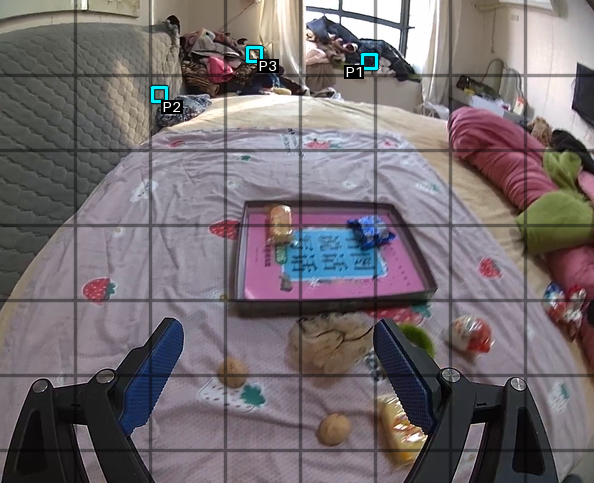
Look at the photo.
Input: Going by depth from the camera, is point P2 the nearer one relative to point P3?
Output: Yes
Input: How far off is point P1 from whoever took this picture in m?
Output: 2.291 m
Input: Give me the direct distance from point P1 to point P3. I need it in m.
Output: 1.365 m
